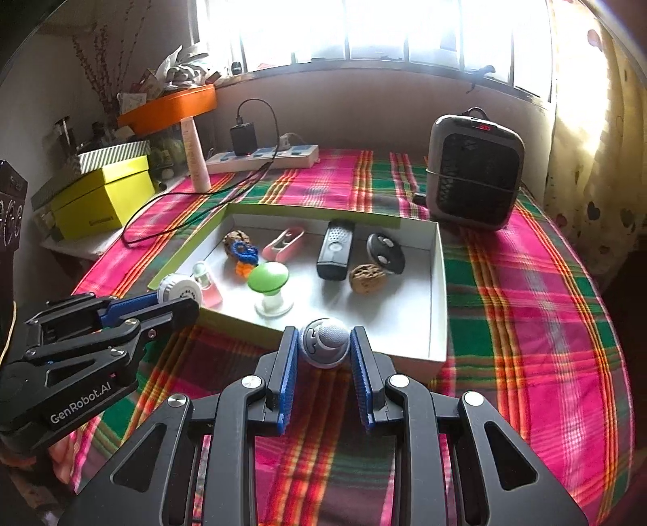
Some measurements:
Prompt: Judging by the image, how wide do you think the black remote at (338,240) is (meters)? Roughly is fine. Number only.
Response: 0.03

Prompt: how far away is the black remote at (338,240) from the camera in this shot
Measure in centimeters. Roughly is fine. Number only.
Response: 23

